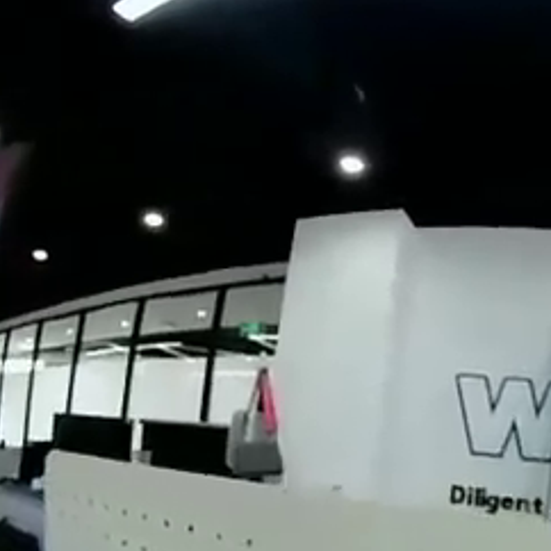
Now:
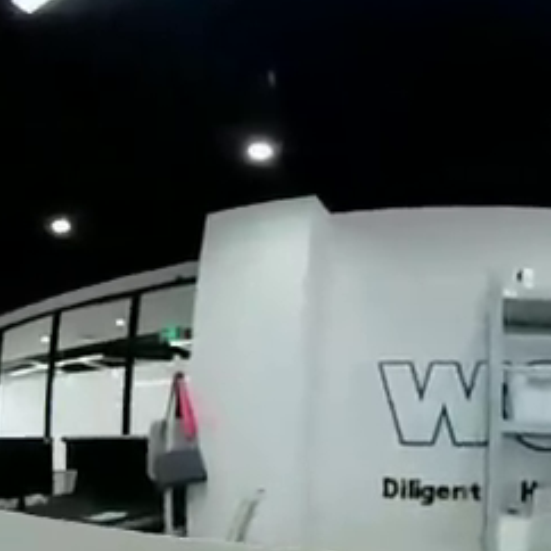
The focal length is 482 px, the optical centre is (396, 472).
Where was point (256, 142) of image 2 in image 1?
[348, 155]
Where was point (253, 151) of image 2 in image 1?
[345, 164]
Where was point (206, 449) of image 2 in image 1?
[284, 444]
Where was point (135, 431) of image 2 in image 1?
[214, 419]
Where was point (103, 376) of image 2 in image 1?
[183, 364]
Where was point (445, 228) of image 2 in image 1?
[525, 250]
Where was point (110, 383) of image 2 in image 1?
[190, 371]
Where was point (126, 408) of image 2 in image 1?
[205, 397]
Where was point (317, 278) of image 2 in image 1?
[402, 290]
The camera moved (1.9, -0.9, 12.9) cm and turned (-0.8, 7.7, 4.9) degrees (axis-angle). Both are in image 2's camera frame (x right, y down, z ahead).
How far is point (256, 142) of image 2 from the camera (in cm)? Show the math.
Match in image 1: (348, 155)
Lens distortion: too large to triangulate
Depth ≈ 183.6 cm
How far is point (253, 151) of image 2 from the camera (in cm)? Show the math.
Match in image 1: (345, 164)
Lens distortion: too large to triangulate
Depth ≈ 188.9 cm
